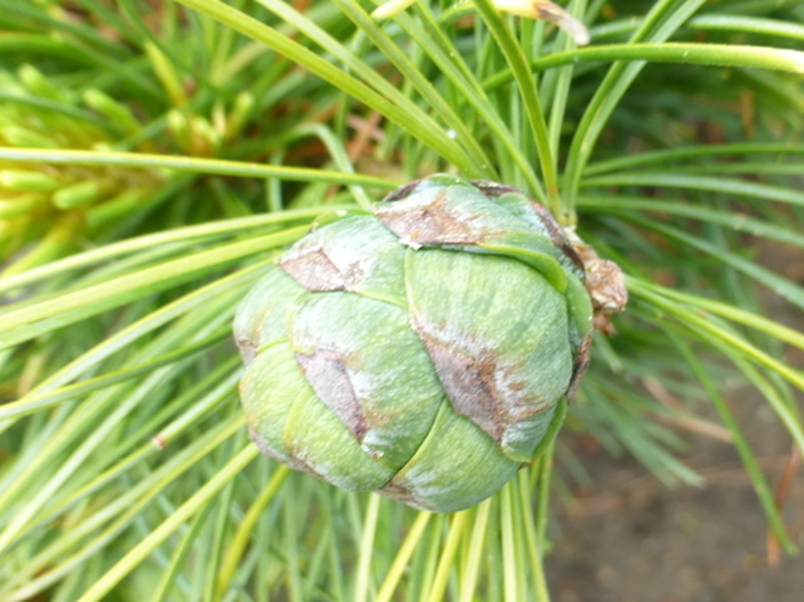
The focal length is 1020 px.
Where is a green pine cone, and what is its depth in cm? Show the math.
Pixel: (421, 344)
Edges: (251, 423), (603, 261)
Size in pixels = sqrt((603 - 251)^2 + (423 - 261)^2) = 387 px
Real size ≈ 4.6 cm
Distance from the camera = focal length * real size / size in pixels = 1020 * 4.6 / 387 = 12.1 cm
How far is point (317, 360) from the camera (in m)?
0.118
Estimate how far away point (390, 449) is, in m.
0.120
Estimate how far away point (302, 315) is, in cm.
11.9
